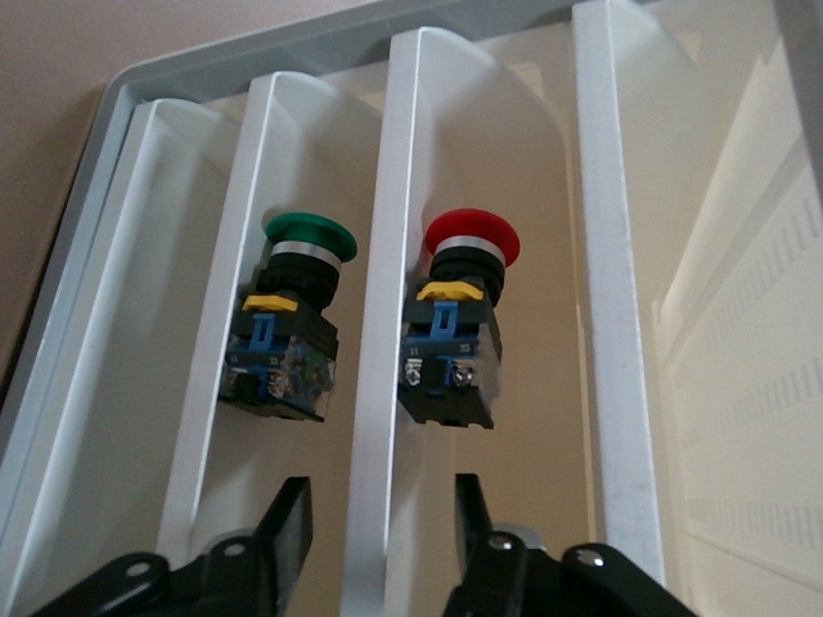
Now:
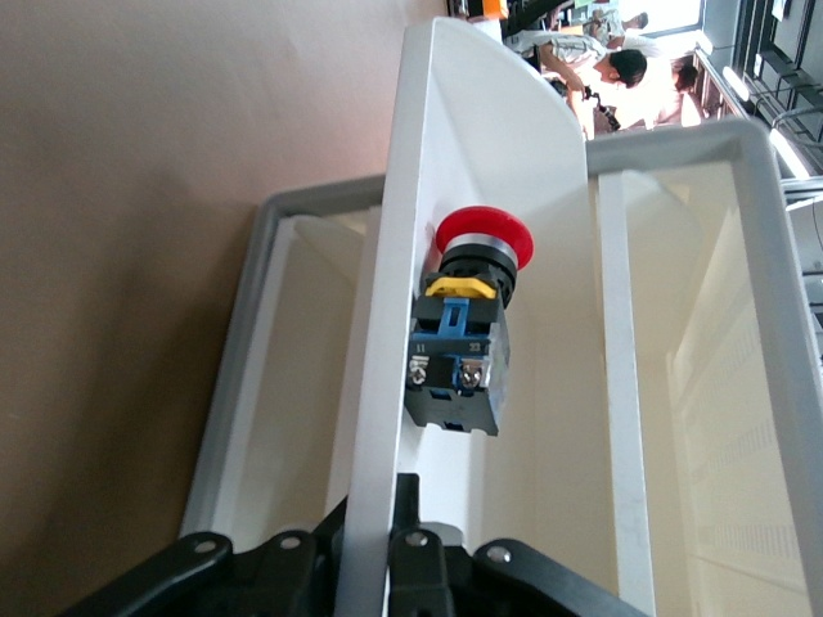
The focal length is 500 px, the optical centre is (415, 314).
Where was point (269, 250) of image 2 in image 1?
[118, 144]
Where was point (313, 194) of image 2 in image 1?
[176, 64]
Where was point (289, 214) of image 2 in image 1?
[149, 96]
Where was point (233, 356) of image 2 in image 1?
[55, 289]
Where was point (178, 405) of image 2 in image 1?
out of view
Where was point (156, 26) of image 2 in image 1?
out of view
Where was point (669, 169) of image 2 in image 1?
out of view
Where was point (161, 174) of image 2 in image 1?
out of view
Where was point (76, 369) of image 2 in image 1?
out of view
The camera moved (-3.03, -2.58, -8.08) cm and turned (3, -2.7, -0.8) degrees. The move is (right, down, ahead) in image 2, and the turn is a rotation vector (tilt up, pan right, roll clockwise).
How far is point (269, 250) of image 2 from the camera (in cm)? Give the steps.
Same point in image 1: (118, 144)
Lens distortion: small
With the camera's turn undone = (118, 144) rotated by (-3, 2.7, 0.8) degrees = (156, 173)
Parallax in x = 156 − 269 = -113 px
Pixels from centre = 156 − 415 = -259 px
Depth = (focal length × move right − pixels from centre × move ahead) / parallax = (500 × (-3.03) − (-259) × (-8.08)) / (-113) = (-1515 − 2092.72) / (-113) = -3607.72 / (-113) = 31.9 cm
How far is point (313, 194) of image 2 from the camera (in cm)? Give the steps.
Same point in image 1: (176, 64)
Lens distortion: small
With the camera's turn undone = (176, 64) rotated by (-3, 2.7, 0.8) degrees = (213, 98)
Parallax in x = 213 − 313 = -100 px
Pixels from centre = 213 − 415 = -202 px
Depth = (focal length × move right − pixels from centre × move ahead) / parallax = (500 × (-3.03) − (-202) × (-8.08)) / (-100) = (-1515 − 1632.16) / (-100) = -3147.16 / (-100) = 31.5 cm
